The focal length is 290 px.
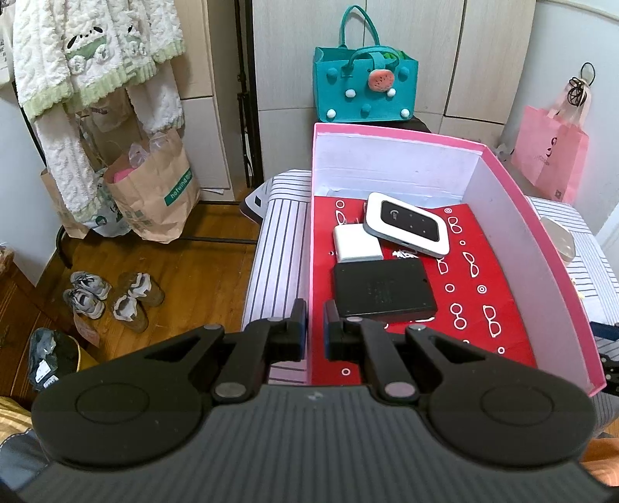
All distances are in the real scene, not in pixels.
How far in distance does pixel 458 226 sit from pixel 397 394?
1.008 ft

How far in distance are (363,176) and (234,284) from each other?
85.0cm

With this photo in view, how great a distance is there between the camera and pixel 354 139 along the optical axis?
0.30 metres

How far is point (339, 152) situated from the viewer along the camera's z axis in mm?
311

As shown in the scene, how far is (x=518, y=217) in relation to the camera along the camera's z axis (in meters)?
0.23

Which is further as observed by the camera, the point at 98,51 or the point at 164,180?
the point at 164,180

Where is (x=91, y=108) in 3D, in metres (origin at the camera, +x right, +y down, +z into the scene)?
(-0.898, -0.533, 0.824)

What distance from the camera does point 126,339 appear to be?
34.31 inches

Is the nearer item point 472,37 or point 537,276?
point 537,276

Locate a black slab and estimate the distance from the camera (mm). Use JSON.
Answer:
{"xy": [382, 290], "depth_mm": 252}

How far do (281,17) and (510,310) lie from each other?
92.8 centimetres

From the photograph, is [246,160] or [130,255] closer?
[130,255]

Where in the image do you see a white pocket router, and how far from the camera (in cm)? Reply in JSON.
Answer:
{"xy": [407, 224], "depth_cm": 29.9}

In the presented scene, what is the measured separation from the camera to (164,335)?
0.91m

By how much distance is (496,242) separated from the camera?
27.4 cm

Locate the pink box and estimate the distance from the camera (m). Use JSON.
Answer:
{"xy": [533, 240], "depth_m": 0.213}

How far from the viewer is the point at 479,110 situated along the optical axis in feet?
3.20

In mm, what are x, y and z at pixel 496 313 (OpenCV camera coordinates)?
(179, 72, 232)

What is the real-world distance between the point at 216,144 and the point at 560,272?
1.21 metres

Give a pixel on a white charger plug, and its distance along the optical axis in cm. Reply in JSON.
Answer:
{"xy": [356, 243], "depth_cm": 28.2}

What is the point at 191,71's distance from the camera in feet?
2.90
